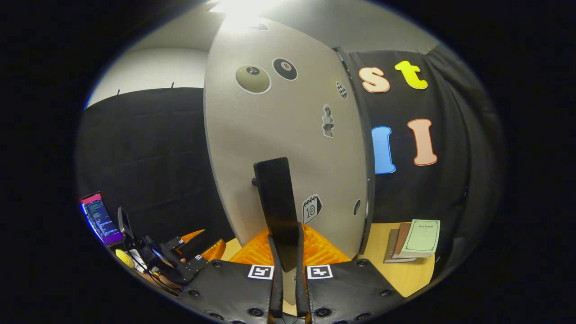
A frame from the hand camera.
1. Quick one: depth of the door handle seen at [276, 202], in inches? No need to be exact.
4 in.
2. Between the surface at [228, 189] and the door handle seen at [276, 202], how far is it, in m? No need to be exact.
They're about 0.04 m apart.
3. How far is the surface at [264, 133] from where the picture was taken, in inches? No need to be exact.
The surface at [264, 133] sits about 6 in away.
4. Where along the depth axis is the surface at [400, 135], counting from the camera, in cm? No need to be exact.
Roughly 60 cm from the viewpoint.
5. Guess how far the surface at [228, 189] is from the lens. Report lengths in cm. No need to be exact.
11 cm from the camera.
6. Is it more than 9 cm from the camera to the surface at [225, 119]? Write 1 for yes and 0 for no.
1
